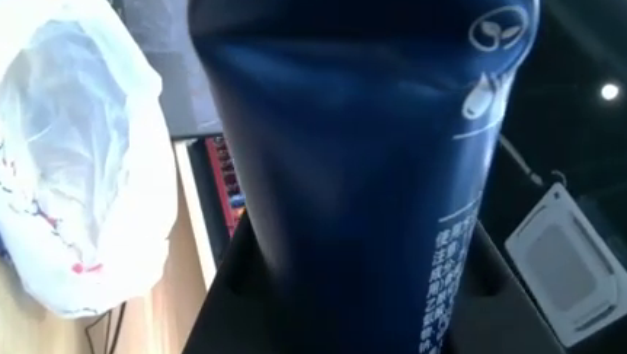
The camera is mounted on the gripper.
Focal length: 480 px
Operator: closer to camera: pixel x=441, y=98 or pixel x=95, y=223? Return JSON.
Robot: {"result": "pixel x=441, y=98"}
Operator: What's the camera depth reading for pixel x=112, y=251? Answer in centimetres. Return JSON.
Robot: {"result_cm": 53.0}
Operator: which of pixel x=18, y=134 and pixel x=179, y=69 does the camera see from farther away
Return JSON.
Robot: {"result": "pixel x=179, y=69"}
Operator: How far is pixel x=76, y=101 from where the picture was taken? Answer in centimetres. Return JSON.
Robot: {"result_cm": 55.7}
Operator: How far from the camera would you say pixel x=447, y=281 is? Answer in centimetres. Return JSON.
Robot: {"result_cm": 6.4}
Operator: How far is pixel x=18, y=134 located from pixel x=76, y=101? Answer in centimetres. Return JSON.
Robot: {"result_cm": 8.1}
Operator: Find the distance between pixel x=95, y=223 and pixel x=447, y=281. Answer in centimetres. Return JSON.
Robot: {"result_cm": 57.3}
